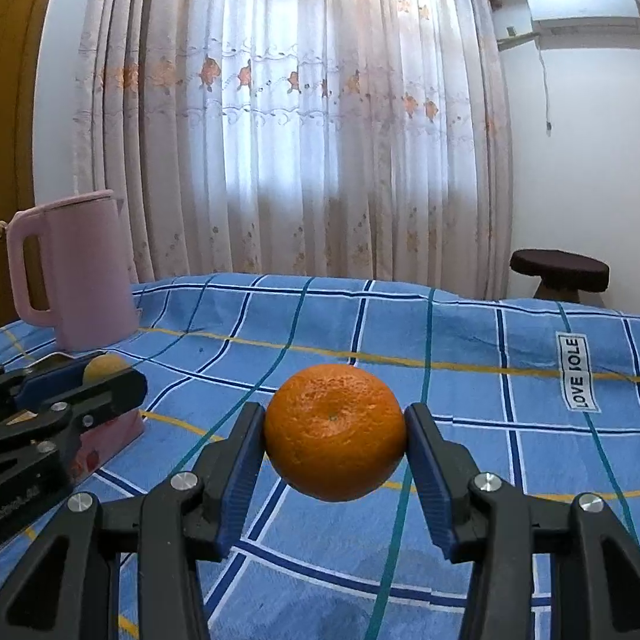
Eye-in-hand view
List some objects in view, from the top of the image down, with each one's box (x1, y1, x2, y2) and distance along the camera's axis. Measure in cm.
- pink pitcher: [7, 190, 138, 351]; 39.7 cm
- dark brown stool: [510, 249, 609, 303]; 163.6 cm

